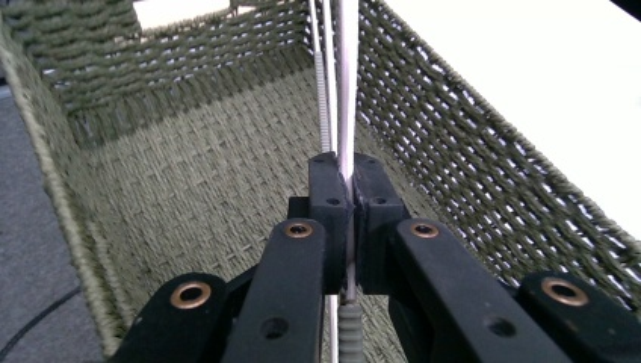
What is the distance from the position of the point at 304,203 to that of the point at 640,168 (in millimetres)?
509

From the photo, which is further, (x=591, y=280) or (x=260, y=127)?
(x=260, y=127)

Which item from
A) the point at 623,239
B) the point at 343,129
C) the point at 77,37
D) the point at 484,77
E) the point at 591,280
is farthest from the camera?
the point at 484,77

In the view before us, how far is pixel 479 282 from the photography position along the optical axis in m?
0.060

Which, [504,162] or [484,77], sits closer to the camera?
[504,162]

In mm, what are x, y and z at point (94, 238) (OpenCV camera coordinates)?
(-125, 32, 181)

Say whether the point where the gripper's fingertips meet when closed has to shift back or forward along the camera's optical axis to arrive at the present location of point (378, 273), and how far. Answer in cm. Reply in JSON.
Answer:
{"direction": "back", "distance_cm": 2.5}

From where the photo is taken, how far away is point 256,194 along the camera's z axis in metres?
0.288

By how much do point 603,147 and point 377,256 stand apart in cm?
47.9

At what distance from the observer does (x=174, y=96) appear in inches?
12.62

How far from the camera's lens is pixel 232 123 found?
31.8 centimetres

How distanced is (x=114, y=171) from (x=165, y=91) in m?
0.095

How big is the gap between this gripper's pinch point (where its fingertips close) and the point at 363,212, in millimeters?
26

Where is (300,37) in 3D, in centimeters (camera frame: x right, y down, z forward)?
(-2.2, -16.4, 37.3)

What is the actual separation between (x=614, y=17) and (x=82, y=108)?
0.826m

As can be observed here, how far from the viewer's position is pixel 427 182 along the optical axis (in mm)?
309

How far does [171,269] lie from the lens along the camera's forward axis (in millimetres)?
246

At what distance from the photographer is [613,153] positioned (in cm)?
40.9

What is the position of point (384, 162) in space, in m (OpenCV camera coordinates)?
(0.065, -0.018, 0.326)

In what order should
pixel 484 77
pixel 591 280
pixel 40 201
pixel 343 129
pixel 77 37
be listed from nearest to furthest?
pixel 343 129 → pixel 591 280 → pixel 77 37 → pixel 484 77 → pixel 40 201

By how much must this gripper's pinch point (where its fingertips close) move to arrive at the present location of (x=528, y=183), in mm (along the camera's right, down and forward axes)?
(136, -5, 115)

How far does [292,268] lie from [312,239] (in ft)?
0.034

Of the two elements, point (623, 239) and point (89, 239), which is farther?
point (623, 239)

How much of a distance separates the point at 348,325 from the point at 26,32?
284 mm

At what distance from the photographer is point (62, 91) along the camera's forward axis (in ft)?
0.876

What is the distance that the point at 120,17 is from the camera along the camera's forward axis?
248 millimetres

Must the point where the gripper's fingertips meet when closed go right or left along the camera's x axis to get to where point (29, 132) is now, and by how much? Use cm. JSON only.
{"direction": "left", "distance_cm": 15.3}
